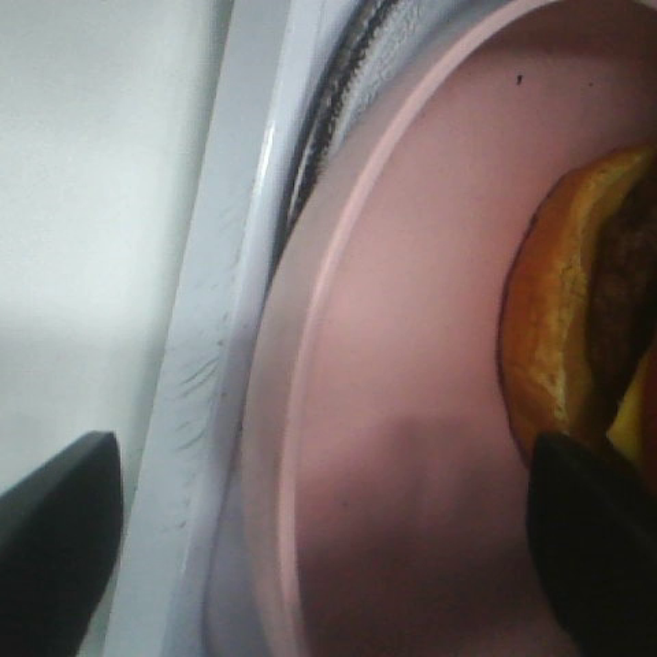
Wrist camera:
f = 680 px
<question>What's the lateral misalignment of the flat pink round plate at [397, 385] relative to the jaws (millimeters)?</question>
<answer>right by 18 millimeters</answer>
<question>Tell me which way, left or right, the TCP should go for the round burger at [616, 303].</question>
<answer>right</answer>
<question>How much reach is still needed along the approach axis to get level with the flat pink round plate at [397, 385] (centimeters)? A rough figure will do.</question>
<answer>about 5 centimeters</answer>
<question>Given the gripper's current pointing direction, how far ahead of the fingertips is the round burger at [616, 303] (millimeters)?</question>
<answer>about 50 millimeters</answer>
